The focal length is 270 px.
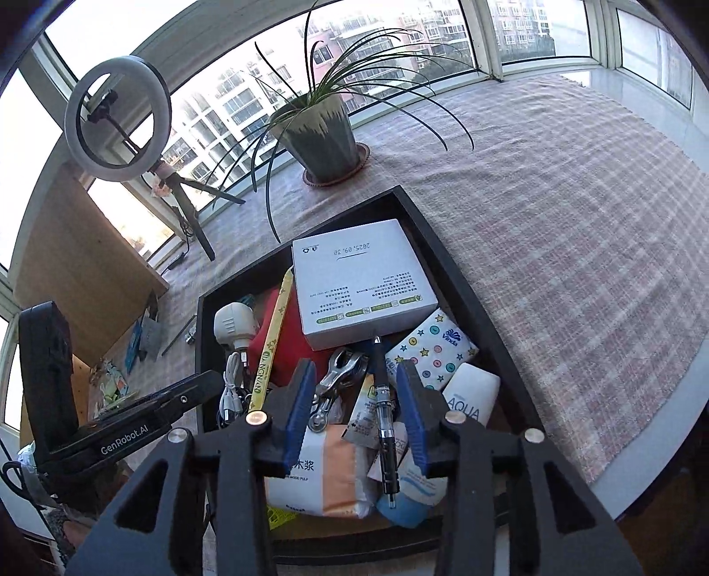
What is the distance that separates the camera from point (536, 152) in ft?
1.043

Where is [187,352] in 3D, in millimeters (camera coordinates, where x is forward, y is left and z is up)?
(385, 279, -96)

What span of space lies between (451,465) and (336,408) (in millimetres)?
165

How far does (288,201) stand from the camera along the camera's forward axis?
0.469 metres

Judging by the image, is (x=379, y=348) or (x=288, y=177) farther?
(x=288, y=177)

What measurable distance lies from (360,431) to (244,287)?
0.841ft

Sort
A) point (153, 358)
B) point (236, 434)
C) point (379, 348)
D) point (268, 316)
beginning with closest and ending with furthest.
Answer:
point (236, 434)
point (379, 348)
point (268, 316)
point (153, 358)

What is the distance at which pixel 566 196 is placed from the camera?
0.870ft

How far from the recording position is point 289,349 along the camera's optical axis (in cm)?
25.6

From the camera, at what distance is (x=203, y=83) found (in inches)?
16.85

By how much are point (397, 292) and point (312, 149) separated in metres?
0.284

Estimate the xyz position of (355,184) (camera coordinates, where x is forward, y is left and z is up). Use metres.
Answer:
(0.421, 0.000, 0.182)

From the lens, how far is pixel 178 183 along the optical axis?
40.3 centimetres

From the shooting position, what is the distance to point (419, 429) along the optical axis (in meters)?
0.076

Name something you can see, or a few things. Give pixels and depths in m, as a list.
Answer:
- sachet (272,345): 0.253 m
- black pen (383,407): 0.188 m
- tray (447,266): 0.234 m

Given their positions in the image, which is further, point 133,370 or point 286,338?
point 133,370

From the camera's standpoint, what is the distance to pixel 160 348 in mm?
424

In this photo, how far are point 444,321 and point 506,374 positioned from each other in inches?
2.83
